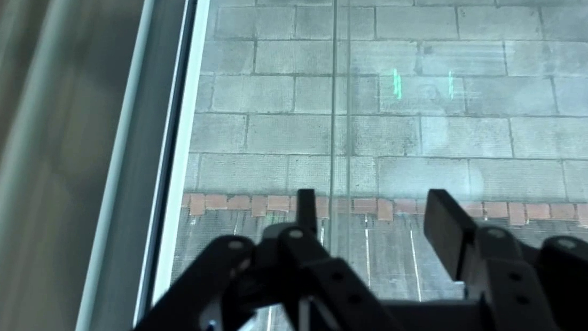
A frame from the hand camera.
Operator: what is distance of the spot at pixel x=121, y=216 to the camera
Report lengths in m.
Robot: about 0.234 m
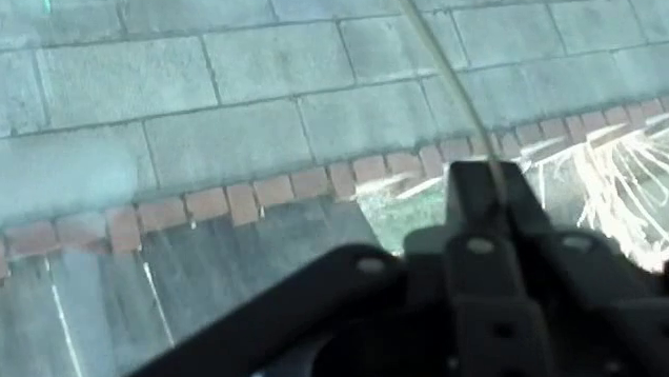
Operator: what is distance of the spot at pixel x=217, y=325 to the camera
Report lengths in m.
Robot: about 0.107 m
